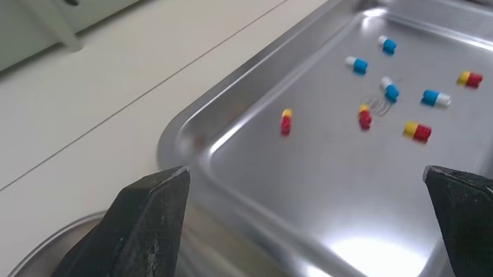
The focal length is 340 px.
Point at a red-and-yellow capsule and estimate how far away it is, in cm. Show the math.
Position in the image: (415, 131)
Endpoints: (405, 128), (429, 135)
Size in pixels = sqrt((429 - 405)^2 + (135 - 128)^2) = 25 px
Actual size ≈ 1.7 cm
Depth = focal length * actual size / size in pixels = 340 * 1.7 / 25 = 23.1 cm
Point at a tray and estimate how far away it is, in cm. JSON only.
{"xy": [329, 199], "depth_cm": 21.5}
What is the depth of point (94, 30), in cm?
36.0
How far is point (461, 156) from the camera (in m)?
0.23
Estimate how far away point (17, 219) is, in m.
0.21
